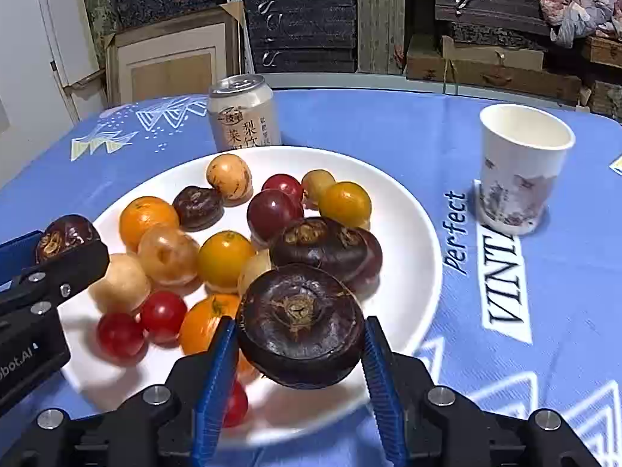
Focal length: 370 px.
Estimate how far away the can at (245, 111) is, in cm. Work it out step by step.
Physical size: about 6.2 cm
Edge pixels: (209, 118), (275, 107)
Apparent size = sqrt((275 - 209)^2 + (118 - 107)^2) = 67 px
Depth = focal length * physical size / apparent size = 370 * 6.2 / 67 = 34.2 cm
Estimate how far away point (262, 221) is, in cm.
24.5
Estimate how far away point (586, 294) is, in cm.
19.9
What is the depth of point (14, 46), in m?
0.923
